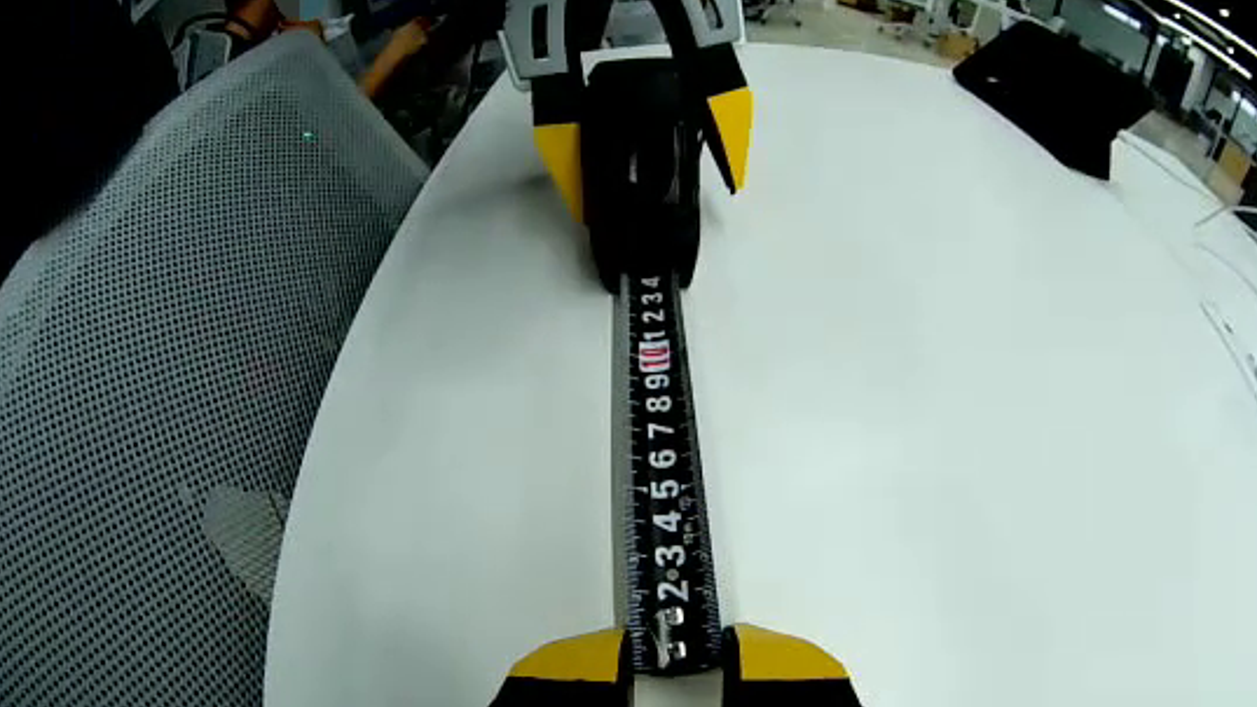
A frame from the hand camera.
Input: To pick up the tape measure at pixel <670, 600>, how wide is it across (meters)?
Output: 0.023 m.
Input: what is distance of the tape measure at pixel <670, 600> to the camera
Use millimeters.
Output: 119 mm.
